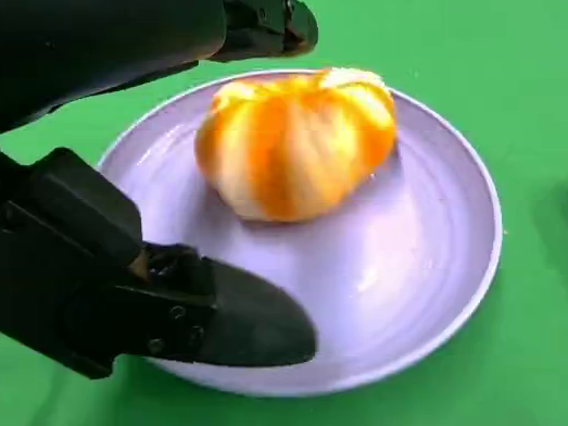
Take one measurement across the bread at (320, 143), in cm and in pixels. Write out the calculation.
Physical size ≈ 10.0 cm
Opposite edges: (197, 160), (396, 134)
Size in pixels = √((396 − 197)² + (160 − 134)²) = 201 px
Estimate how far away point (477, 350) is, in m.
0.17
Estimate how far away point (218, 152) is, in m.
0.20
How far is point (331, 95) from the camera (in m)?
0.20
